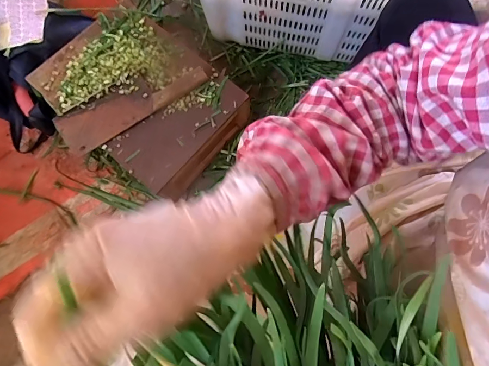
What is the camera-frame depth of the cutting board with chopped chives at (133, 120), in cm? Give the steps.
Opposite edges: (65, 46), (209, 164)
Physical size across the line of sight ≈ 39.9 cm
Size in pixels = √((209 − 65)² + (164 − 46)²) = 186 px
Focal length ≈ 330 px
Depth = focal length × physical size ÷ size in pixels = 330 × 39.9 ÷ 186 = 70.8 cm
